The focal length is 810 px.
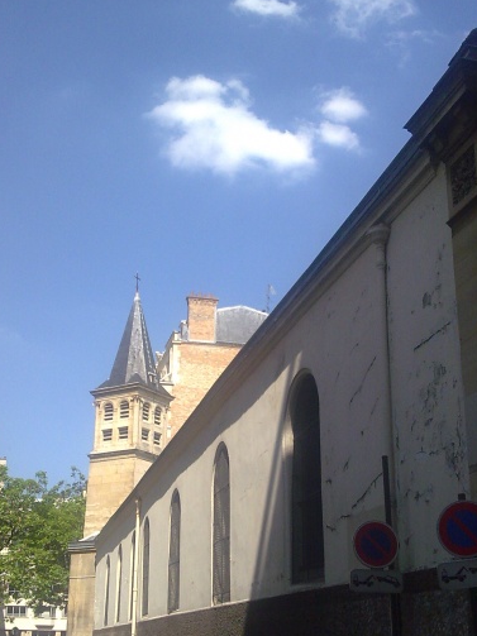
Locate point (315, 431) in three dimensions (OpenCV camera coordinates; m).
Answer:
(0.98, 1.45, 10.27)

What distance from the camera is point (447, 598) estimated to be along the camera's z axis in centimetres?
628

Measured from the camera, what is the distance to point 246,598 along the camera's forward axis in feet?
39.5

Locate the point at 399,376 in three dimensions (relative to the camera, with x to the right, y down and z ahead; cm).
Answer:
(154, 56, 779)

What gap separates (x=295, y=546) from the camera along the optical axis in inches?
405

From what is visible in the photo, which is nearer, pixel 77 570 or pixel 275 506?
pixel 275 506

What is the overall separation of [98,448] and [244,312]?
1558 cm

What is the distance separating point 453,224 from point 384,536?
273 cm

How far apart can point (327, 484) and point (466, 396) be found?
3.09 m

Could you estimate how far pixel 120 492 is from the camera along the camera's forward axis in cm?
4303

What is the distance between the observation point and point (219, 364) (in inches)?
2070

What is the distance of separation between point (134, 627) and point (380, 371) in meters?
17.1

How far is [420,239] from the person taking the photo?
7802 mm

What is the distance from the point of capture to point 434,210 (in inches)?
299

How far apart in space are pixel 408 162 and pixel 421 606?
160 inches

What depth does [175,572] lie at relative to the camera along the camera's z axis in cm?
1808

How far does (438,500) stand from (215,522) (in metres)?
8.49

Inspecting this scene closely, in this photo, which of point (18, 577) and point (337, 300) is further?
point (18, 577)

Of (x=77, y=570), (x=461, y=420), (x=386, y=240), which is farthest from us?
(x=77, y=570)

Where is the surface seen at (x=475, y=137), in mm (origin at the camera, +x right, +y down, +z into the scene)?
(1999, -1526, 6981)

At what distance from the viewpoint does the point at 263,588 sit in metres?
11.2

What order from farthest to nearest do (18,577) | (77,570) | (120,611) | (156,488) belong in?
1. (18,577)
2. (77,570)
3. (120,611)
4. (156,488)
